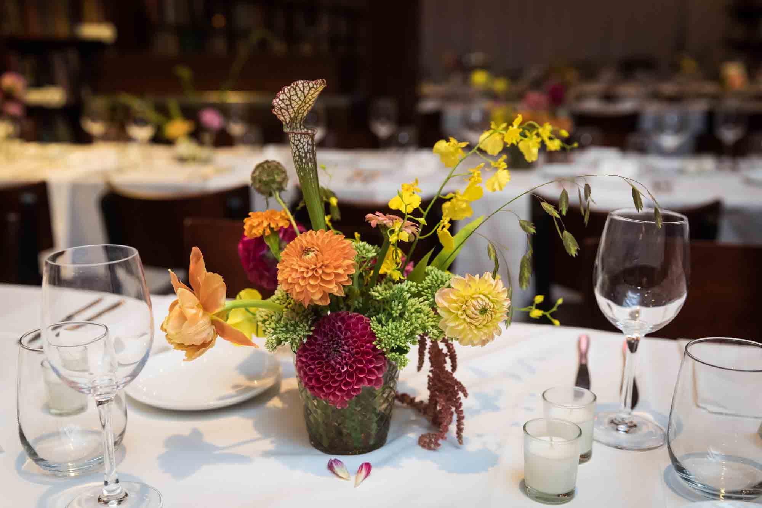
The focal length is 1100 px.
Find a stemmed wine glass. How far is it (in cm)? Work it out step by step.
Pixel: (100, 343)
Edges: (89, 247), (119, 505)
Size in the image = √((119 − 89)² + (505 − 247)²) = 260 px
Actual size ≈ 20.1 cm
Distance = focal length × actual size / size in the image = 1100 × 20.1 / 260 = 85.0 cm
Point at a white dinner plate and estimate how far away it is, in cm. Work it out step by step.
Pixel: (204, 378)
Edges: (125, 389), (279, 367)
Size in the image = √((279 − 125)² + (389 − 367)²) = 156 px
Actual size ≈ 14.9 cm
Distance = focal length × actual size / size in the image = 1100 × 14.9 / 156 = 105.1 cm
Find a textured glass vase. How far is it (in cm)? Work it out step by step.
Pixel: (351, 418)
Edges: (309, 435), (393, 401)
Size in the image = √((393 − 309)² + (435 − 401)²) = 91 px
Actual size ≈ 7.6 cm
Distance = focal length × actual size / size in the image = 1100 × 7.6 / 91 = 91.9 cm
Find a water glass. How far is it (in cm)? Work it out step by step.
Pixel: (58, 415)
Edges: (19, 340), (90, 468)
Size in the image = √((90 − 19)² + (468 − 340)²) = 146 px
Actual size ≈ 12.2 cm
Distance = focal length × actual size / size in the image = 1100 × 12.2 / 146 = 91.9 cm
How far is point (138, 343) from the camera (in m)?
0.852
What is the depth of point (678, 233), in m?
0.974
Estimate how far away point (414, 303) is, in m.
0.882
